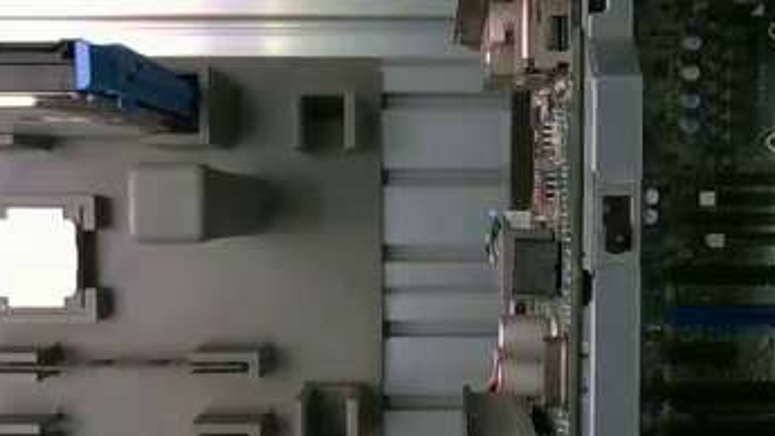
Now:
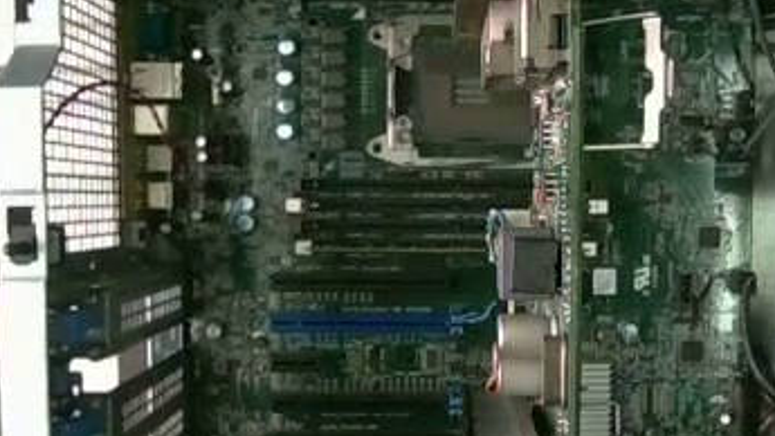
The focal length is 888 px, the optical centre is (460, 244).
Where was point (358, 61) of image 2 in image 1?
[757, 57]
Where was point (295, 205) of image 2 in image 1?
[709, 199]
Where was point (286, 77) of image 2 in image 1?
[694, 72]
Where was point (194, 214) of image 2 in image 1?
hidden
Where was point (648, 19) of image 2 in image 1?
out of view
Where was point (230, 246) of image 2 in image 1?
hidden
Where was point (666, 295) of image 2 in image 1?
out of view
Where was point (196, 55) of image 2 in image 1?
hidden
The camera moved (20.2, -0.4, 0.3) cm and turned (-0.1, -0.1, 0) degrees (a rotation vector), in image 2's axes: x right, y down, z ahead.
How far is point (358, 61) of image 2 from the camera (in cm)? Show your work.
Same point in image 1: (757, 57)
Lens distortion: small
Without the rotation = (757, 57) rotated by (0.1, 0.1, 0) degrees = (759, 55)
Shift in x = 759 - 358 = 401 px
Pixels from centre = 759 - 460 = 299 px
Depth = (focal length * move right - pixels from centre * move ahead) / shift = (888 * 20.2 - 299 * 0.3) / 401 = (17937.6 - 89.7) / 401 = 17847.9 / 401 = 44.5 cm
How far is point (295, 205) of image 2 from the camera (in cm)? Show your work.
Same point in image 1: (709, 199)
Lens distortion: small
Without the rotation = (709, 199) rotated by (0.1, 0.1, 0) degrees = (711, 197)
Shift in x = 711 - 295 = 416 px
Pixels from centre = 711 - 460 = 251 px
Depth = (focal length * move right - pixels from centre * move ahead) / shift = (888 * 20.2 - 251 * 0.3) / 416 = (17937.6 - 75.3) / 416 = 17862.3 / 416 = 42.9 cm
